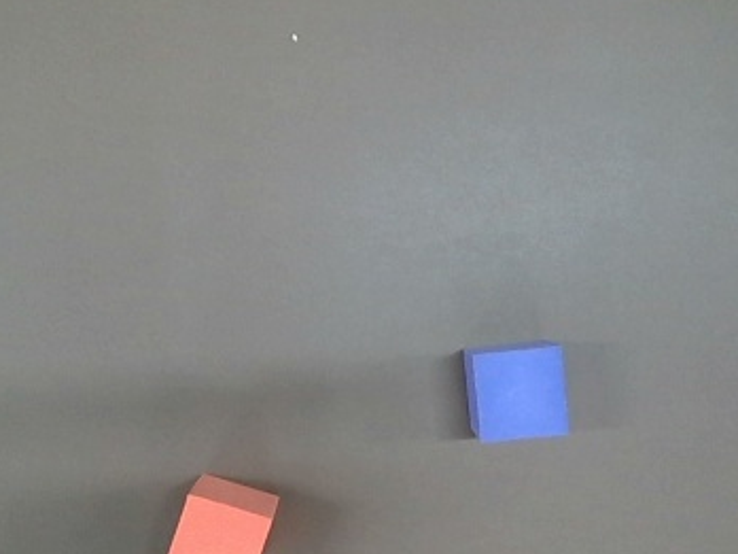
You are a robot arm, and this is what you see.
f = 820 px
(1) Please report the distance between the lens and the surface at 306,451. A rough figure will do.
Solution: 23 in
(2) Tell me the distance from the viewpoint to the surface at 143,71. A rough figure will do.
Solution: 24 in
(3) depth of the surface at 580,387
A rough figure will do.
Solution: 23 in
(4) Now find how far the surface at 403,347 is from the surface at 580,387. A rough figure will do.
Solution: 5 in
